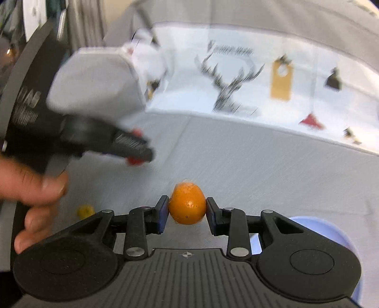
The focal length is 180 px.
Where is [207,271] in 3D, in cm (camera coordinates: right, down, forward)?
(0.6, 3.6, 4.8)

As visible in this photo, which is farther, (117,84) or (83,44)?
(83,44)

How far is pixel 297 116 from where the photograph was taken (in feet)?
1.346

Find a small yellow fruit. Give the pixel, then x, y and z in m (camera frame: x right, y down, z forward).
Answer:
[85, 211], at (-0.147, 0.074, 0.215)

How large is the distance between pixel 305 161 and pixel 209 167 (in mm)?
198

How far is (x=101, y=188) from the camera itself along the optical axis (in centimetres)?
27.3

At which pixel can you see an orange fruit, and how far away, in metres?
(187, 205), 0.127 metres

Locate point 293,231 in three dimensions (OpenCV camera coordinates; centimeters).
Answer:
(5.1, 3.5, 7.0)

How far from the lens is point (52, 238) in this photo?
0.172 feet

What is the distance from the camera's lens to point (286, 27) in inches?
13.19

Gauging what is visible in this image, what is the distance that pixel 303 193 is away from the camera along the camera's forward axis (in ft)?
0.817

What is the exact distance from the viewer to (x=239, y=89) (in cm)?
46.2

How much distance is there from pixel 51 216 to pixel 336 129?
60.9 cm

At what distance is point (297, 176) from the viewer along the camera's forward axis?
27.6 cm

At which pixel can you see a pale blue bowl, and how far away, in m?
[331, 234], 0.170 m

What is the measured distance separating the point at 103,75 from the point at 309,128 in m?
0.505

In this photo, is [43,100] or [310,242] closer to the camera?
[310,242]

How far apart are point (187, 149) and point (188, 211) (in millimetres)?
219

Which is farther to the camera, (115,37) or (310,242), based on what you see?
(115,37)

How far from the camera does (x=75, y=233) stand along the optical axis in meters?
0.064
